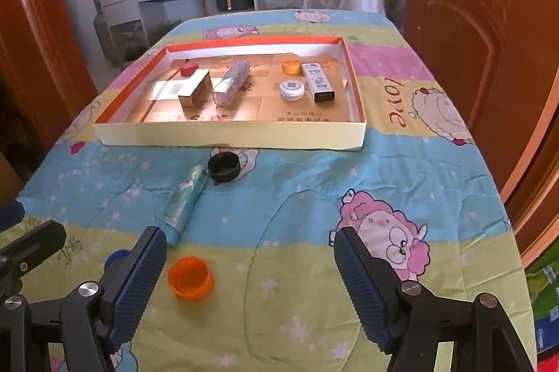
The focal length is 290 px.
the shallow cardboard tray @ (230, 135) camera distance - 27.5 cm
the cartoon-print quilt @ (304, 208) depth value - 22.2 cm
nearest to cam (the orange cap @ (191, 277)|the black cap @ (224, 166)) - the orange cap
distance from the teal box @ (186, 201) to the black cap @ (224, 166) - 5.3 cm
